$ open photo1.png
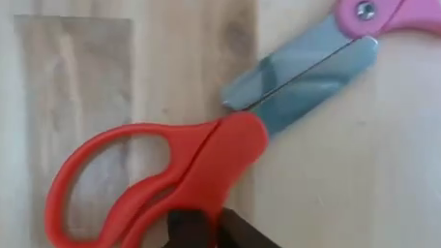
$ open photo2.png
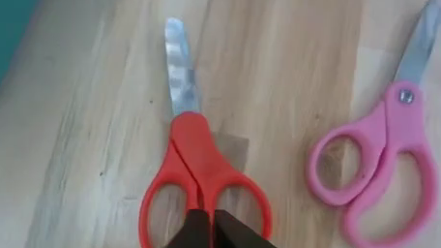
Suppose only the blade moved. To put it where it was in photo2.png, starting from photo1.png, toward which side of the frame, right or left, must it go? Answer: left
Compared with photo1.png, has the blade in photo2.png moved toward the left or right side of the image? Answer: left
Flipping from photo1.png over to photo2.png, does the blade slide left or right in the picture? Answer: left
